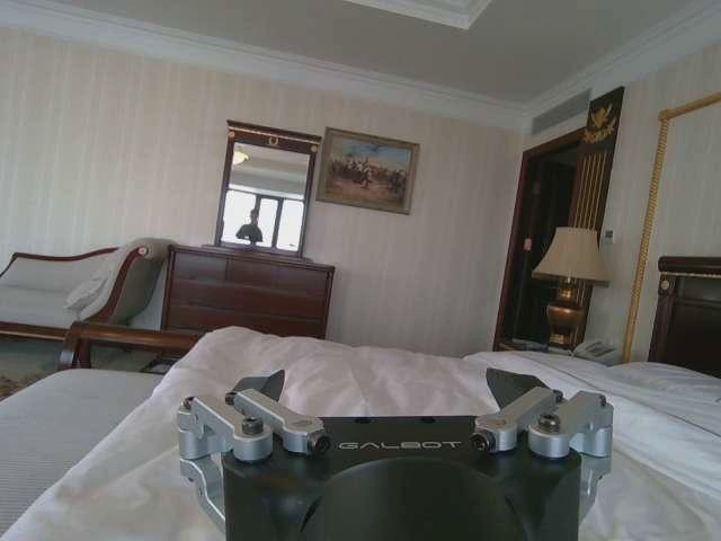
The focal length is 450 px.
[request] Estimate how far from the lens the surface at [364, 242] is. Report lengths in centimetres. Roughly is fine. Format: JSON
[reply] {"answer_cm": 379}
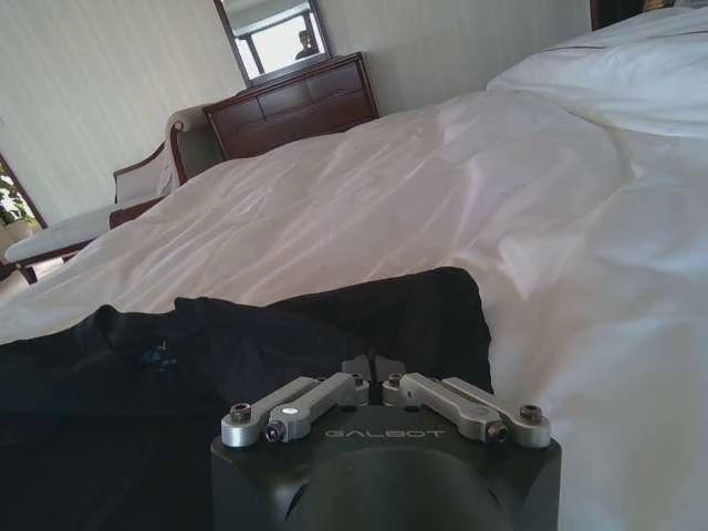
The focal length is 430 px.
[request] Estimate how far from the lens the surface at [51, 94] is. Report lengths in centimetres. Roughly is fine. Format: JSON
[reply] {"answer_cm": 353}
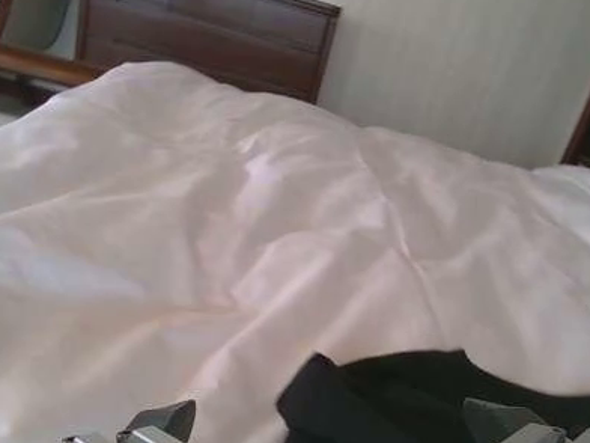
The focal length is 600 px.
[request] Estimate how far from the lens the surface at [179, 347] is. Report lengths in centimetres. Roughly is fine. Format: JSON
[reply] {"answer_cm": 38}
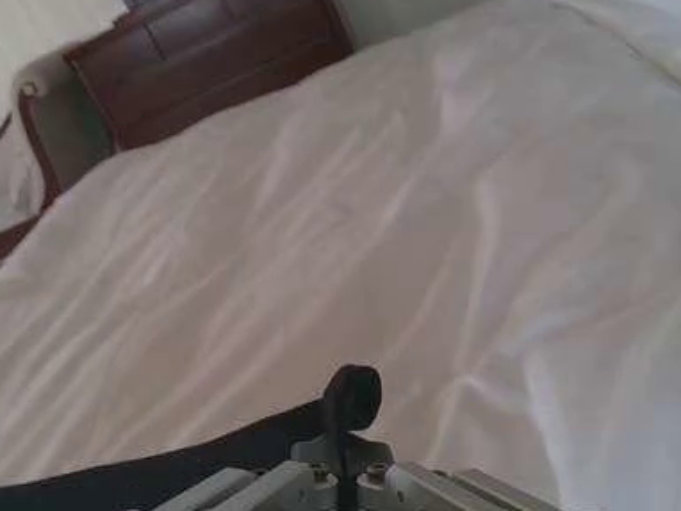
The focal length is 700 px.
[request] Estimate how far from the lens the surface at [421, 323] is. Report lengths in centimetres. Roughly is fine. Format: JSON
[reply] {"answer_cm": 57}
